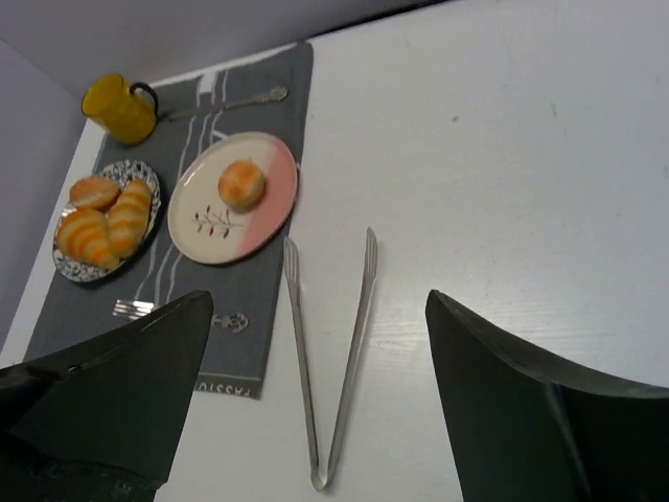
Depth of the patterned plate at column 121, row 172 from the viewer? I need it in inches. ~26.8 in.
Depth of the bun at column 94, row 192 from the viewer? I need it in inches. ~25.3 in.
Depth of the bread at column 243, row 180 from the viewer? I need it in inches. ~21.1 in.
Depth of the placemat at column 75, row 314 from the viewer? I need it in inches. ~23.9 in.
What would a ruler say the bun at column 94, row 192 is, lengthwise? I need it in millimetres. ~76 mm.
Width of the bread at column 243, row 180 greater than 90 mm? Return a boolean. False
